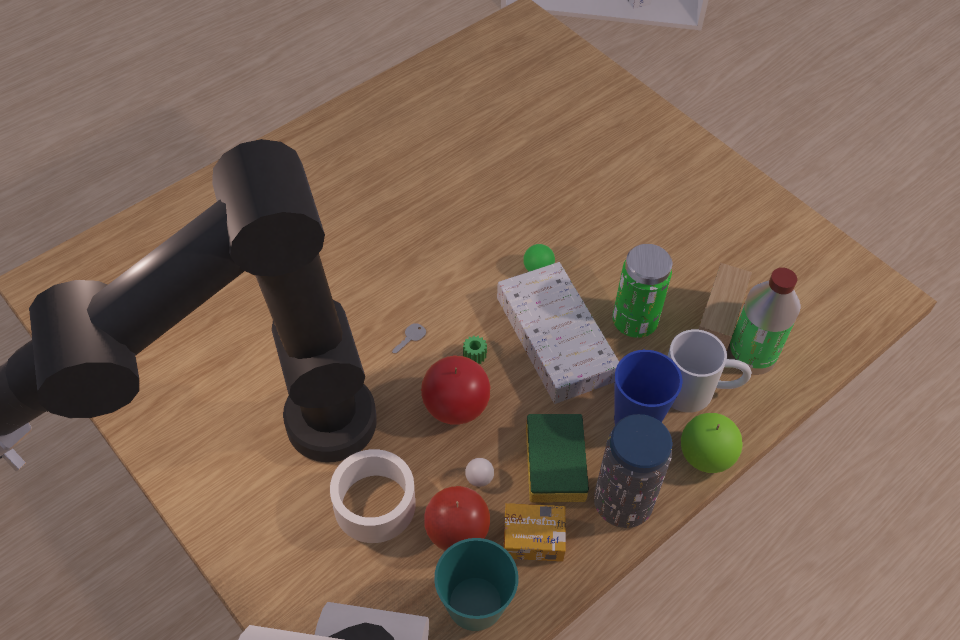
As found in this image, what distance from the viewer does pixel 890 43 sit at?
9.700ft

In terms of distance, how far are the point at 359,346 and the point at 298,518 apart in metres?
0.246

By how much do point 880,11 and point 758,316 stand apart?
2.186 meters

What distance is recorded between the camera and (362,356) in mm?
1328

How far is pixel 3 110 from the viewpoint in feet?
8.972

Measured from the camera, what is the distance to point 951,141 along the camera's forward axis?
2.732 meters

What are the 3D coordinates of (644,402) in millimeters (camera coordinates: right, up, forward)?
(204, -102, 1286)

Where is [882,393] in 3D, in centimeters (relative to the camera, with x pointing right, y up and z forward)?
(88.4, -16.2, 227.5)

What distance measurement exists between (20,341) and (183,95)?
0.834 metres

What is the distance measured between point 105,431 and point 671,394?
26.92 inches

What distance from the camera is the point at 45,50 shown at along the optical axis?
2.874m

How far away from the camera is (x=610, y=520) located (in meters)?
1.187

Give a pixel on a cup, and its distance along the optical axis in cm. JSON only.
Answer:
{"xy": [645, 385], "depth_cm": 126.3}

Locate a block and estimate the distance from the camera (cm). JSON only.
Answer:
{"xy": [725, 302], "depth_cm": 130.8}

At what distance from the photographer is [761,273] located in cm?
141.8

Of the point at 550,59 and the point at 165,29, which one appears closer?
the point at 550,59

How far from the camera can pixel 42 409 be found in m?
0.939

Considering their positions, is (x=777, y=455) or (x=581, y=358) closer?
(x=581, y=358)

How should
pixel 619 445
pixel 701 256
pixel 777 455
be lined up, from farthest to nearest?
pixel 777 455 > pixel 701 256 > pixel 619 445
